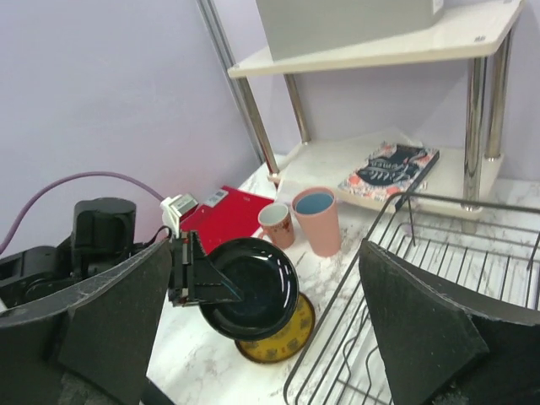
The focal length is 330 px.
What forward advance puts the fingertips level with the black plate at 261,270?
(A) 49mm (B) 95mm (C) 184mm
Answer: (C)
